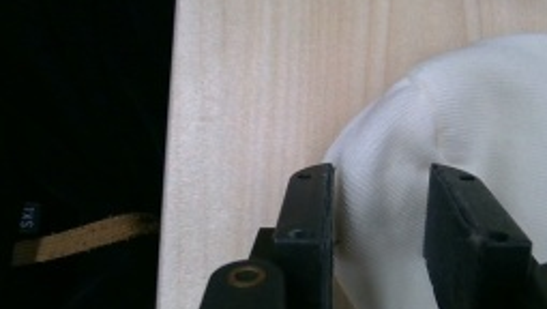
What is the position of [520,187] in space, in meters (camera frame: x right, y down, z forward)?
(0.065, 0.009, 0.116)

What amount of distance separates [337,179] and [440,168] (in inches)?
0.92

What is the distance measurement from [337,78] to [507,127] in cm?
4.8

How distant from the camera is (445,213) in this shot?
0.265 feet

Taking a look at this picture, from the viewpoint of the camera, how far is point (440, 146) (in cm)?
10.4

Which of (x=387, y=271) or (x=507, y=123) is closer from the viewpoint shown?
(x=387, y=271)

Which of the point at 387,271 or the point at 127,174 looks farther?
the point at 127,174

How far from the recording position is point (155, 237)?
0.235 m

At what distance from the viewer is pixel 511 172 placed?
0.384ft

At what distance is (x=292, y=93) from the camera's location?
128 millimetres

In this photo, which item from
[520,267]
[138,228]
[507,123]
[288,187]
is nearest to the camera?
[520,267]

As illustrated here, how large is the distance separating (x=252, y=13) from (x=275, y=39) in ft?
0.034

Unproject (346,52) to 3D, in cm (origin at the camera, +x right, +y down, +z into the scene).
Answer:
(2.0, -2.8, 12.9)

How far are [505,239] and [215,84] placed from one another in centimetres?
8.9

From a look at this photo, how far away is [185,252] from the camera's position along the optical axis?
0.123m

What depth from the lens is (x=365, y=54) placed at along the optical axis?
0.128 m

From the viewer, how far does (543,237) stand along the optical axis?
11.3 centimetres

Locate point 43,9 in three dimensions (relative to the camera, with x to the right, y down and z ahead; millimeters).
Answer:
(-108, -69, 239)

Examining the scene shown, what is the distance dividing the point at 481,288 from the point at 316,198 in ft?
0.106

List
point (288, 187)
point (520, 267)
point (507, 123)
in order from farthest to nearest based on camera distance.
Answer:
point (507, 123), point (288, 187), point (520, 267)

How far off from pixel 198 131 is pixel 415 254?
2.58 inches

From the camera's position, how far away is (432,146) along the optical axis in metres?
0.102

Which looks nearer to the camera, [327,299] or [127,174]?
[327,299]
